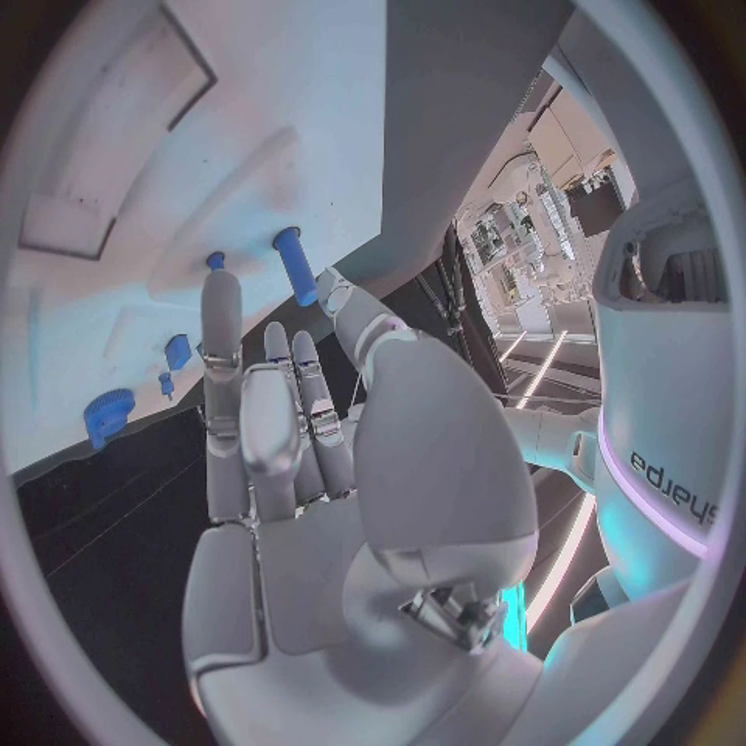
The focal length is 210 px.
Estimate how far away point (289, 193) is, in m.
0.103
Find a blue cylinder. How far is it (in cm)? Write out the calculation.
Location: (286, 241)
Opposite edges: (284, 230), (306, 304)
Span in the image = sqrt((306 - 284)^2 + (304 - 230)^2) = 77 px
Physical span ≈ 4.6 cm
Depth = focal length * physical span / span in the image = 210 * 4.6 / 77 = 12.5 cm
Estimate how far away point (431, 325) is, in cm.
67.5
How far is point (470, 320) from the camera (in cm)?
133.9
